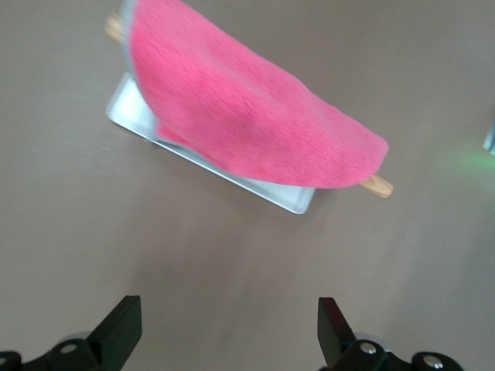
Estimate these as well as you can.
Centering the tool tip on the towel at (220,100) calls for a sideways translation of 0.9 centimeters to the left.
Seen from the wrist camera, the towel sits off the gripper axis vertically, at 11.7 centimeters up.
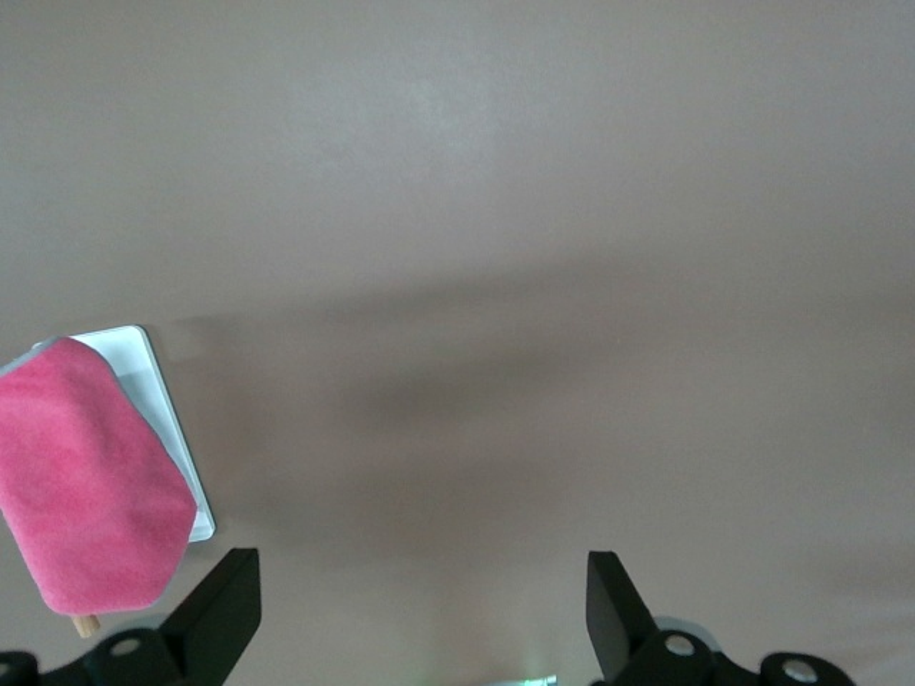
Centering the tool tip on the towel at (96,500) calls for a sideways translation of 28.6 centimeters to the left.
